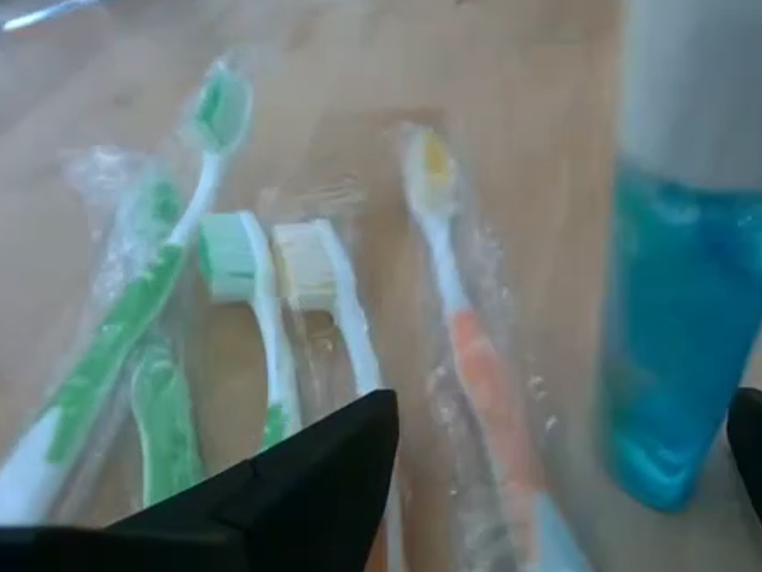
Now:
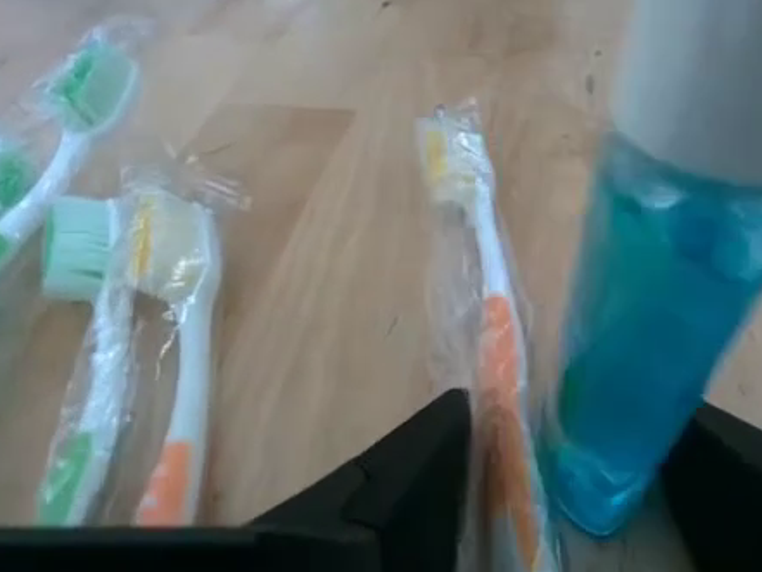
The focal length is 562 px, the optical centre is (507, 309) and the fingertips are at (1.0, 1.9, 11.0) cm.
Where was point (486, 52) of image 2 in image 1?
[560, 37]
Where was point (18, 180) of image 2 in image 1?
[176, 200]
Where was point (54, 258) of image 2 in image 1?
[214, 266]
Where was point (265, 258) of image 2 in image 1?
[389, 248]
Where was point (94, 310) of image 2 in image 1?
[253, 309]
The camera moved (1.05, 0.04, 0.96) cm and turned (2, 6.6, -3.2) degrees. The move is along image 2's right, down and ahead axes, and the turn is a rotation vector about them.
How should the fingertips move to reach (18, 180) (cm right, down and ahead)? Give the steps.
In image 1: (176, 200)
Lens distortion: small
With the camera's turn undone = (176, 200) rotated by (-2, -6.6, 3.2) degrees = (92, 191)
Disparity in x = 92 - 18 = 74 px
Pixels from centre = 92 - 507 = -415 px
Depth = (focal length × move right - pixels from centre × move ahead) / disparity = (562 × 1.05 - (-415) × 0.96) / 74 = (590.1 - (-398.4)) / 74 = 988.5 / 74 = 13.4 cm
Right of the camera = (x - centre x) × depth / focal length = (18 - 507) × 13.4 / 562 = -11.7 cm
Down from the camera = (y - centre y) × depth / focal length = (180 - 309) × 13.4 / 562 = -3.1 cm
Offset = (right, down, depth) - fingertips = (-11.7, -3.1, 13.4) - (1.0, 1.9, 11.0) = (-12.7, -5.0, 2.4) cm
Would the fingertips close on that exact spot? no
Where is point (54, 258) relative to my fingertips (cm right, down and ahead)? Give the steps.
In image 1: (214, 266)
Lens distortion: small
With the camera's turn undone = (214, 266) rotated by (-2, -6.6, 3.2) degrees = (130, 264)
Disparity in x = 130 - 54 = 76 px
Pixels from centre = 130 - 507 = -377 px
Depth = (focal length × move right - pixels from centre × move ahead) / disparity = (562 × 1.05 - (-377) × 0.96) / 76 = (590.1 - (-361.92)) / 76 = 952.02 / 76 = 12.5 cm
Right of the camera = (x - centre x) × depth / focal length = (54 - 507) × 12.5 / 562 = -10.1 cm
Down from the camera = (y - centre y) × depth / focal length = (258 - 309) × 12.5 / 562 = -1.1 cm
Offset = (right, down, depth) - fingertips = (-10.1, -1.1, 12.5) - (1.0, 1.9, 11.0) = (-11.1, -3.0, 1.5) cm
Would the fingertips close on that exact spot? no
